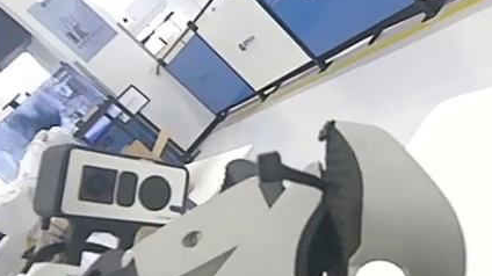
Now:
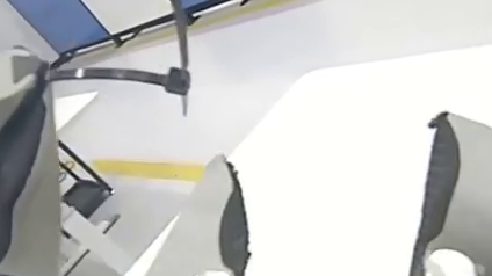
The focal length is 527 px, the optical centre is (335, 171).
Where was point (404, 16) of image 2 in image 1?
out of view
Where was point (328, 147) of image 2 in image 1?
[466, 173]
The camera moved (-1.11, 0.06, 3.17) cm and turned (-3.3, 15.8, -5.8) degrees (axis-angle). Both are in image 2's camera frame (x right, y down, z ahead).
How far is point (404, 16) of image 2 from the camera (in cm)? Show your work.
Match in image 1: out of view, so can't triangulate
Estimated depth ≈ 221.0 cm
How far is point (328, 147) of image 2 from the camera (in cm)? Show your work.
Match in image 1: (466, 173)
Lens distortion: small
Without the rotation = (466, 173) rotated by (3.3, -15.8, 5.8) degrees = (319, 148)
Disparity in x = 319 − 328 = -9 px, too small to triangulate
Estimated depth ≈ 54.9 cm
